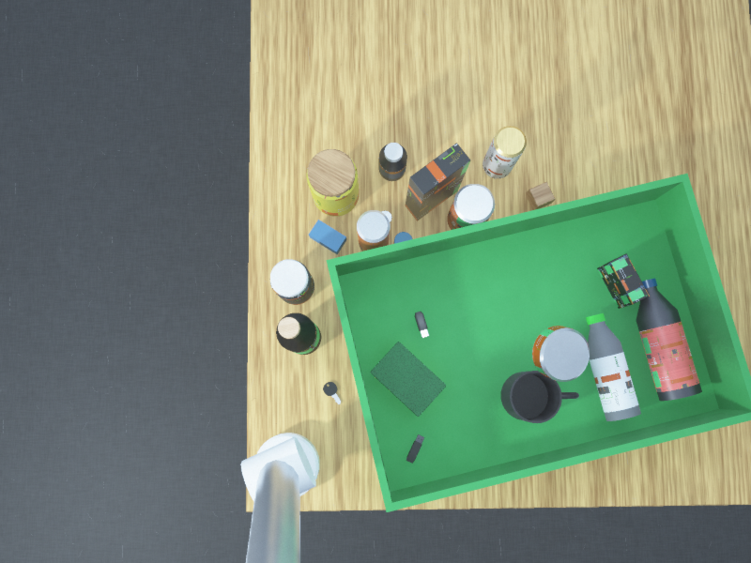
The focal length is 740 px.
Looking through the camera, pixel (462,215) is about 1.18 m away.
The picture puts the bottle at pixel (610,372) at a depth of 1.21 m.
The 3D distance between the bottle at pixel (610,372) and the can at pixel (504,152) comes to 0.40 m.
Relative to the camera, the mug at pixel (532,397) sits at a depth of 1.26 m.
In camera coordinates, the can at pixel (504,152) has a depth of 1.19 m.
Along the camera's viewing axis, pixel (300,286) is 1.18 m out.
From where the picture was taken, pixel (567,288) is about 1.29 m away.
